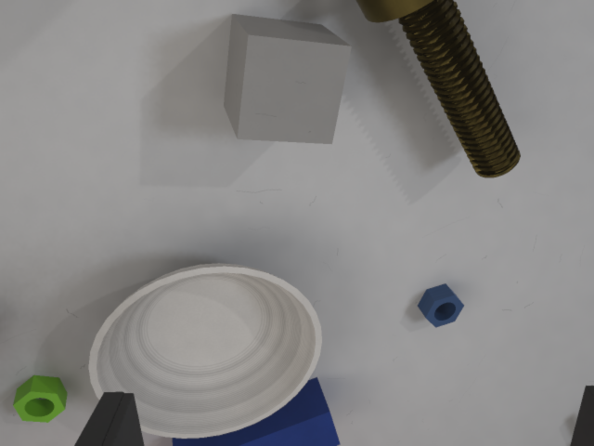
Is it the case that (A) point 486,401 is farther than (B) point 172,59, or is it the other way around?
(A) point 486,401

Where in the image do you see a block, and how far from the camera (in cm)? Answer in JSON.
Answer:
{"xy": [283, 425], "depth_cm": 27.8}

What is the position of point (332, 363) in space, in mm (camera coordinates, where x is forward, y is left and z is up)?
(295, -20, -77)

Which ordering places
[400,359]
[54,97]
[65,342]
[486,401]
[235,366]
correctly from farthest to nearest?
1. [486,401]
2. [400,359]
3. [235,366]
4. [65,342]
5. [54,97]

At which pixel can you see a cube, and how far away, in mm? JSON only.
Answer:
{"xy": [284, 80], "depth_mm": 171}

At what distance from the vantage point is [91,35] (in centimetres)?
18.1

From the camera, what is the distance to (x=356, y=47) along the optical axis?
207 millimetres

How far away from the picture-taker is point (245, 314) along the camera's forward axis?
25.6cm

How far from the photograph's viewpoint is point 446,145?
0.240 metres

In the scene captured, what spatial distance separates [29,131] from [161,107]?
47 mm

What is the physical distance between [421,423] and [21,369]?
238mm

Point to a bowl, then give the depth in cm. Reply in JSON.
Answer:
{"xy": [207, 349], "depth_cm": 26.2}

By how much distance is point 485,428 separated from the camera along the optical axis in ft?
1.207

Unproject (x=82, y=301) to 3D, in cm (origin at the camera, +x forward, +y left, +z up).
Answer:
(23.5, 9.4, -3.4)

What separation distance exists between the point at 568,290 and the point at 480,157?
0.466 ft

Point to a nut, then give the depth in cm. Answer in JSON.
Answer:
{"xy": [443, 311], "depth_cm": 28.9}

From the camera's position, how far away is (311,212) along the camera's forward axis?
0.240 m

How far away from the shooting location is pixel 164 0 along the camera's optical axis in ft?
0.595

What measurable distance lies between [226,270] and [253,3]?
0.326ft

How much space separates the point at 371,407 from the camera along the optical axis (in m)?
0.324

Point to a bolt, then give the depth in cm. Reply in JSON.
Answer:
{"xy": [454, 78], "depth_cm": 19.3}

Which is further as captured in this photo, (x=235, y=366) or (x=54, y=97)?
(x=235, y=366)
